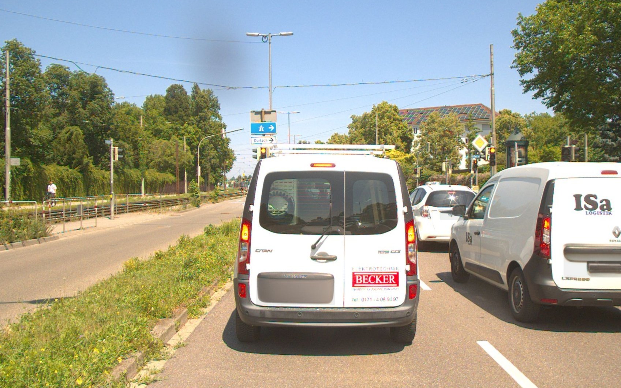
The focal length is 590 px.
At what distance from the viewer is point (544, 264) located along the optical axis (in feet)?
20.7

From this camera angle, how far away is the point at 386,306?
17.3 feet

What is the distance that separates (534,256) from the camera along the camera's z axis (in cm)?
643

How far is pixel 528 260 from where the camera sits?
6.53 metres

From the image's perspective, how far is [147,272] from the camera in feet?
28.6

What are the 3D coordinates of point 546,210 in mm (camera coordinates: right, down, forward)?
(2550, 165, 6305)

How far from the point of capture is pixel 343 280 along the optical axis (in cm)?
521

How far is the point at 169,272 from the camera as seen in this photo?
881 centimetres

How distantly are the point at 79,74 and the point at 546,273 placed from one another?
232 ft

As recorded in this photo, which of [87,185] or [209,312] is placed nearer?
[209,312]

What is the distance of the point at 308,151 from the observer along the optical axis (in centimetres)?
637

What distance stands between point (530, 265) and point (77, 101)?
66977mm

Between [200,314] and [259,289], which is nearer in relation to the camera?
[259,289]

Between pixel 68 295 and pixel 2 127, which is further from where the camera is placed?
pixel 2 127

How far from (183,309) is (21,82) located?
41318mm

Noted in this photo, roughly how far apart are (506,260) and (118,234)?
15.1 m

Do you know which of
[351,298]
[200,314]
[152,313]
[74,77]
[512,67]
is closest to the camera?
[351,298]

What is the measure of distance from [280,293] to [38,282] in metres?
6.00

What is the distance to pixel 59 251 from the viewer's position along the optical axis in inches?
571

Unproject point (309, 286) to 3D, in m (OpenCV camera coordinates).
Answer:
(0.00, 0.78, 5.23)

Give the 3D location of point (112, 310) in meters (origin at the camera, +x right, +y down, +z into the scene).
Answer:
(-2.09, 1.18, 6.34)

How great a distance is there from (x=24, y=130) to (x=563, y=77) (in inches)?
1622

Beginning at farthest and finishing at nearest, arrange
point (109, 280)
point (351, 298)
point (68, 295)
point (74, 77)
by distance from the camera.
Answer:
point (74, 77), point (109, 280), point (68, 295), point (351, 298)
